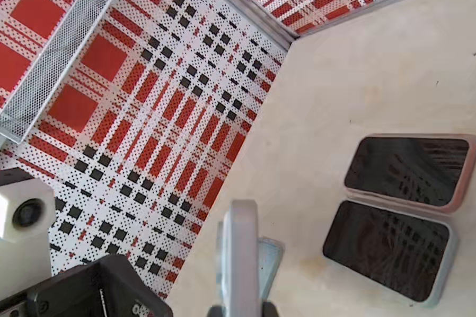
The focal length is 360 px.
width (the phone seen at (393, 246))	70 millimeters
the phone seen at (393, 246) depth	358 millimeters
